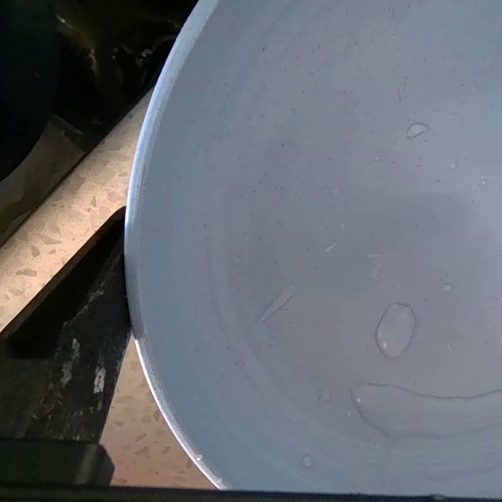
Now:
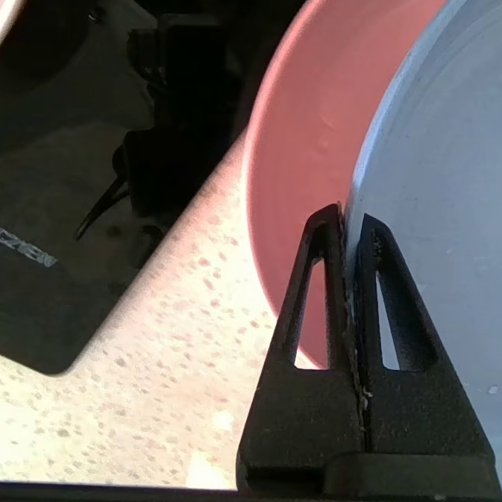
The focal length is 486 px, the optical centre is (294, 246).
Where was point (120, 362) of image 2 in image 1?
out of view
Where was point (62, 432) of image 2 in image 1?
out of view
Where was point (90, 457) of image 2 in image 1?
out of view
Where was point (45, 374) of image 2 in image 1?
out of view
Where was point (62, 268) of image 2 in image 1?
out of view
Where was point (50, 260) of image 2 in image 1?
out of view
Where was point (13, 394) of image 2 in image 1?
out of view
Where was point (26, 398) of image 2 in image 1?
out of view
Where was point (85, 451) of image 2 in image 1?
out of view
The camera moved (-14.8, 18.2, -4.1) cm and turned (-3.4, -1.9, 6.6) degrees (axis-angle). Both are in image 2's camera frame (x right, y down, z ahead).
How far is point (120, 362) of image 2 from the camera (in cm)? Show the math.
Same point in image 1: out of view, so can't triangulate
Depth ≈ 20.1 cm
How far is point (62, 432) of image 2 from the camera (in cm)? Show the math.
Same point in image 1: out of view, so can't triangulate
Depth ≈ 20.6 cm
